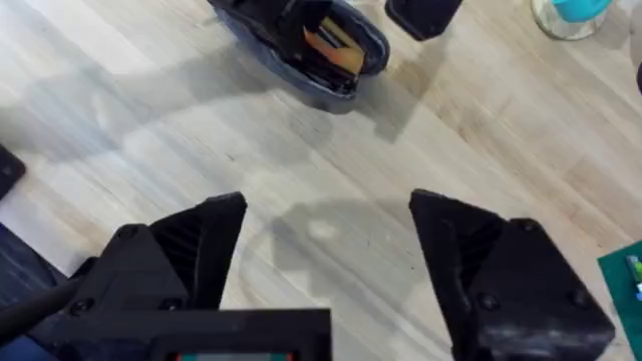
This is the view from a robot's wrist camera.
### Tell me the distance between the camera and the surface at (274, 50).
Approx. 42.2 cm

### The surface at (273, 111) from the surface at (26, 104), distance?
Approx. 30.2 cm

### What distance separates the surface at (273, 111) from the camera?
Approx. 46.3 cm

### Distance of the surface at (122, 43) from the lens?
Approx. 45.7 cm

